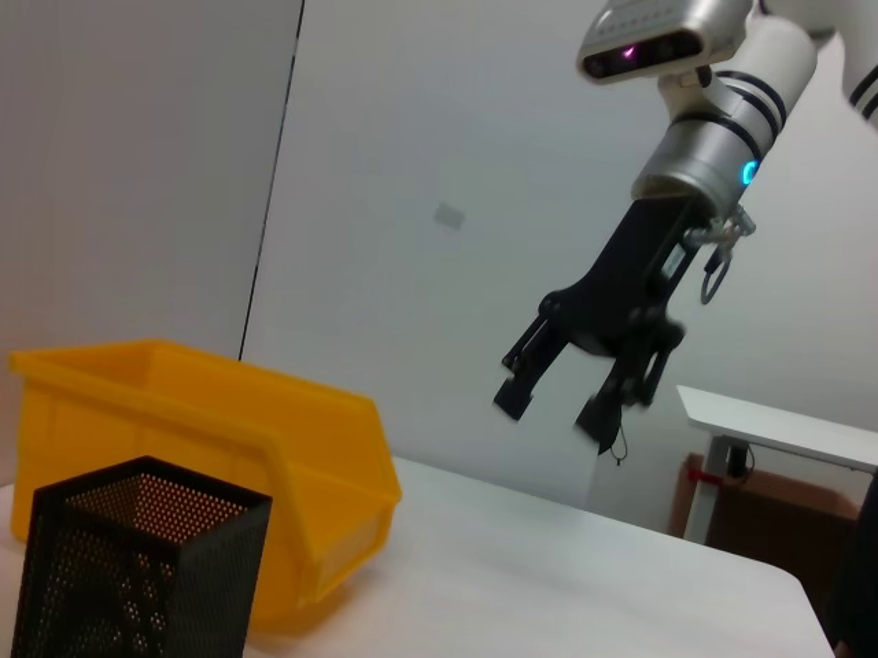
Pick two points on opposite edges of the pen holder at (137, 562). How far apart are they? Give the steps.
True size ≈ 9.9 cm
Edges: (26, 549), (257, 581)
Size in pixels = √((257 − 26)² + (581 − 549)²) = 233 px
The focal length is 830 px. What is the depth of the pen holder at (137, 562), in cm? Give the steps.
Depth = focal length × true size ÷ size in pixels = 830 × 9.9 ÷ 233 = 35.3 cm
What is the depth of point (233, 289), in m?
0.873
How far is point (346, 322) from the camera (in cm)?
89.9
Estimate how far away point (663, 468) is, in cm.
279.6
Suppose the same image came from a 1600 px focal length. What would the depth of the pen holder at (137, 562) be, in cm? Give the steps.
Depth = focal length × true size ÷ size in pixels = 1600 × 9.9 ÷ 233 = 68.0 cm
